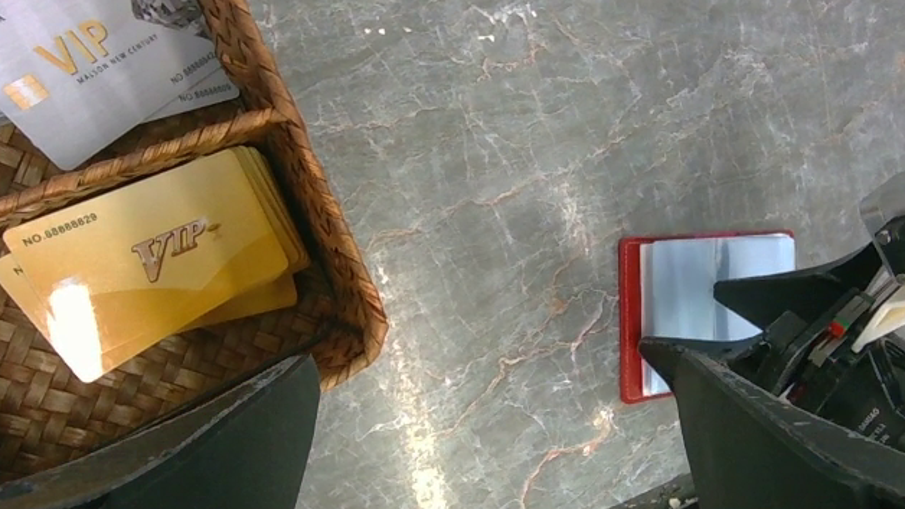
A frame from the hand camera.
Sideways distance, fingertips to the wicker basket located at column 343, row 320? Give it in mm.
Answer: left: 71 mm
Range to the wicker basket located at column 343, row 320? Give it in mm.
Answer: 285 mm
